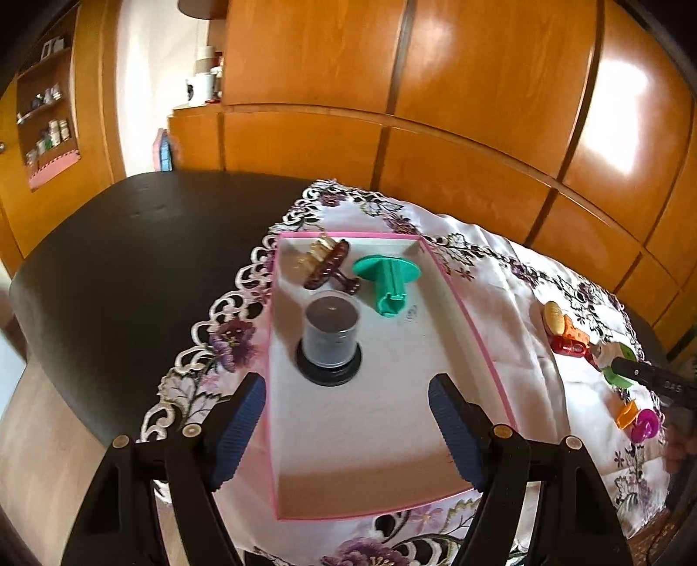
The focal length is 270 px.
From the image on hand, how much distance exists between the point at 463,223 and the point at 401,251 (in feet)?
0.701

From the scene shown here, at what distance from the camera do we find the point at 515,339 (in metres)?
0.286

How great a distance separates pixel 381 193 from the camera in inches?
21.35

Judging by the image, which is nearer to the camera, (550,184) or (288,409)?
(288,409)

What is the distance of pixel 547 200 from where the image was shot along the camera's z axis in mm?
433

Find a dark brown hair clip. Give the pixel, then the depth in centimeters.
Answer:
(329,268), 25.5 centimeters

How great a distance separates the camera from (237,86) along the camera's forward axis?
0.411 meters

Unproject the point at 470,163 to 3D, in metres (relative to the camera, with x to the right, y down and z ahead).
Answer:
(0.248, -0.284, 0.442)

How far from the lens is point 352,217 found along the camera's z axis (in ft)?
1.357

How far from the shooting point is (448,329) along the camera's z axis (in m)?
0.274

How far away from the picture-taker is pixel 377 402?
21.2 centimetres

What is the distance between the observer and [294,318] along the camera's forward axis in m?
0.263

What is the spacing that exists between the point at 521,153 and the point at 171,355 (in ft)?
2.137

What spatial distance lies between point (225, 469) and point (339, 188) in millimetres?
517

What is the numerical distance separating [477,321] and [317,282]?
19.4 cm

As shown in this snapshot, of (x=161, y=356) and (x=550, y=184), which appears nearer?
(x=161, y=356)

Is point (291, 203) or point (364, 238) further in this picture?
point (291, 203)

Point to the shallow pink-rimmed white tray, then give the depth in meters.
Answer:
(472, 331), 0.241 meters

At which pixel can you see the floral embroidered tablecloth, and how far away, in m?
(514, 304), 0.334 m

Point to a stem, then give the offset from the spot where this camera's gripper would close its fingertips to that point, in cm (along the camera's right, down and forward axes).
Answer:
(385, 281), offset (3.9, -5.8, 13.5)

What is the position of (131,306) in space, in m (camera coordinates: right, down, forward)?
(-0.258, 0.003, 0.246)
